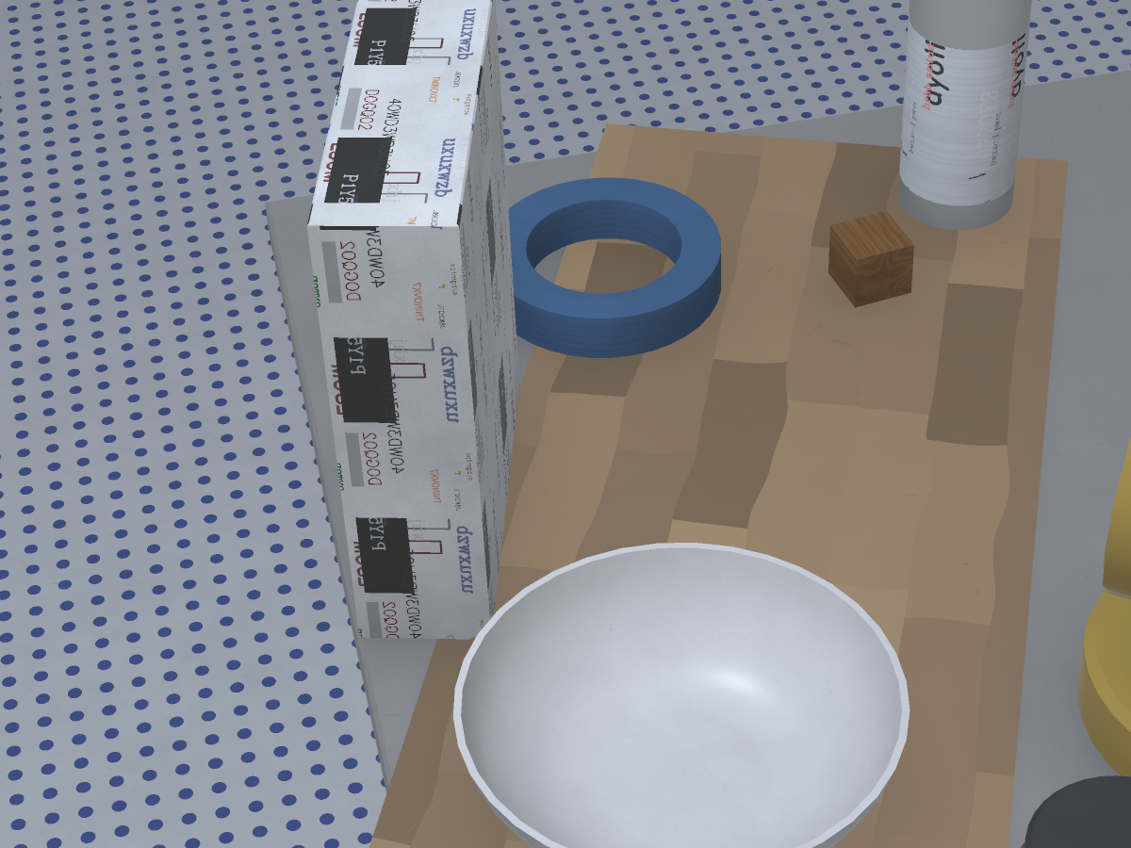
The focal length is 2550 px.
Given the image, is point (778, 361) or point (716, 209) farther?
point (716, 209)

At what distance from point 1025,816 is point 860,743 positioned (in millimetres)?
70

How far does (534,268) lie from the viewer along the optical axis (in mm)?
1269

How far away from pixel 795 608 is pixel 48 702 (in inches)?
52.19

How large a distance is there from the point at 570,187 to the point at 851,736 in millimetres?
385

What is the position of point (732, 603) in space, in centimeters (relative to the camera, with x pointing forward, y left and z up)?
(104.5, -6.9, -7.4)

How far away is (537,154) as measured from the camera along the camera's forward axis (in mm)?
2837

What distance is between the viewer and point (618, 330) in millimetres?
1203

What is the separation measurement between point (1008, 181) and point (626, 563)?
0.35 metres

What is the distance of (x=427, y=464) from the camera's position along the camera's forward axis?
1011mm

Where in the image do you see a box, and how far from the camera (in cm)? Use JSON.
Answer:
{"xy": [418, 314], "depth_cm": 96.1}

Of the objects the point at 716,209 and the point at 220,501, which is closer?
the point at 716,209

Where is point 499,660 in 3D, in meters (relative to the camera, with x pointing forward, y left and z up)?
(1.016, 0.026, -0.094)

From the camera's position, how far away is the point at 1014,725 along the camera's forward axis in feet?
3.37

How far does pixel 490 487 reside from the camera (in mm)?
1063

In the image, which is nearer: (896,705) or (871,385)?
(896,705)

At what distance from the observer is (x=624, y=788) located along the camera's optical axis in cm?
100.4

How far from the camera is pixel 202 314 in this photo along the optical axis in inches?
103.92

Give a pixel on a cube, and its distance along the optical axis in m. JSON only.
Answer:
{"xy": [871, 258], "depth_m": 1.219}
